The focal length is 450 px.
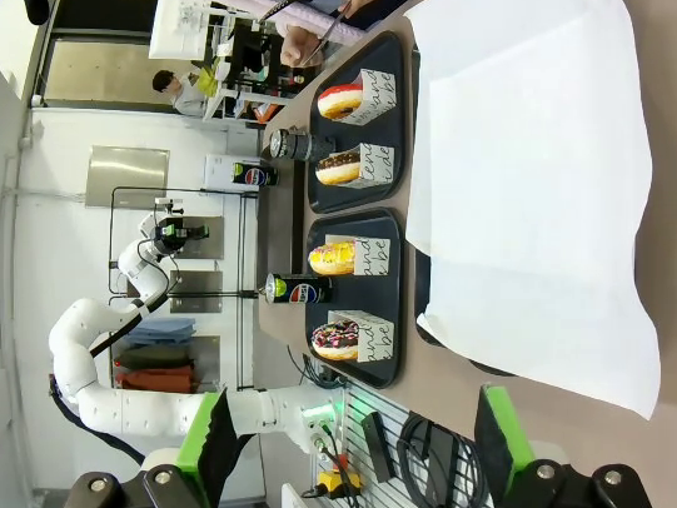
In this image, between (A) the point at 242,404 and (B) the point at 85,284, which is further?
(B) the point at 85,284

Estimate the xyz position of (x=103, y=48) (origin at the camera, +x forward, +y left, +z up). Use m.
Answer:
(3.674, 2.278, 2.012)

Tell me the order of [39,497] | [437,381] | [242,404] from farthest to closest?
[39,497] > [242,404] > [437,381]

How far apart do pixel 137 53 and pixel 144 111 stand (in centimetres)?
62.8

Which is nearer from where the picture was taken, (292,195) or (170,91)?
(292,195)

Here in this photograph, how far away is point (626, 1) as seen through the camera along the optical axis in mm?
301

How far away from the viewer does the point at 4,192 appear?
313.6 centimetres

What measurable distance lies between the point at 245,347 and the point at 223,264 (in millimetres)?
792

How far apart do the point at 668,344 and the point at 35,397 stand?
449.3 cm

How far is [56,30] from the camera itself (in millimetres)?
3433

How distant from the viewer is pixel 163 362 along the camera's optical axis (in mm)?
3746

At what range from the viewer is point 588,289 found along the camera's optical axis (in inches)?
13.35

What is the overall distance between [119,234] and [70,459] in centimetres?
220.4

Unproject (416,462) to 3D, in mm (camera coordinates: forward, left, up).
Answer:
(794, -148, -397)

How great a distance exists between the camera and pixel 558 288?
0.369m

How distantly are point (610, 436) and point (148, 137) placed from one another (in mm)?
4279

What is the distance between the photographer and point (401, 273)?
2.010 ft

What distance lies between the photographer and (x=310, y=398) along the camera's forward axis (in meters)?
1.129

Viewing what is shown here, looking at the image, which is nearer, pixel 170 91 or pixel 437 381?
pixel 437 381

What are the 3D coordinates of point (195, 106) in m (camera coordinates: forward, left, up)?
(3.254, 1.097, 1.137)

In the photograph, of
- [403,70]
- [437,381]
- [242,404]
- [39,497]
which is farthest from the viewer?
[39,497]

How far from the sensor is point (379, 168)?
62.9 cm

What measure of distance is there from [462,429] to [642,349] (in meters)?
0.264
